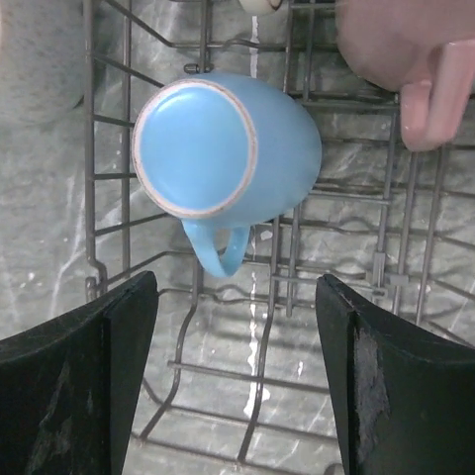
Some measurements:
For a grab at the centre of this view, which way should the robot correct to get the pink mug at pixel x=412, y=40, right or left?
=> right
With image rows numbered from the top starting at zero, is the row number of the blue mug at pixel x=224, y=148 larger than that of the pink mug at pixel x=412, y=40?
=> yes
From the camera's view, is it untrue that the blue mug at pixel x=224, y=148 is not to the left of the pink mug at pixel x=412, y=40?
=> yes
With y measured upward from the image's bottom edge, which of the blue mug at pixel x=224, y=148 or the pink mug at pixel x=412, y=40 comes first when sorting by y descending?
=> the pink mug
